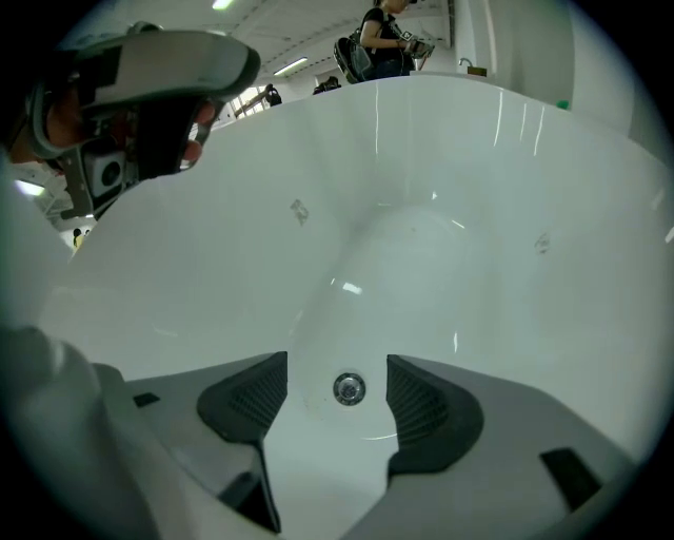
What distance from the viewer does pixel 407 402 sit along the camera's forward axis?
2.56 inches

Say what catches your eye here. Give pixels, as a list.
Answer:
- drain stopper (348, 388)

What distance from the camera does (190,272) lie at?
203 millimetres

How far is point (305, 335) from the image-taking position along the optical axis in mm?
420
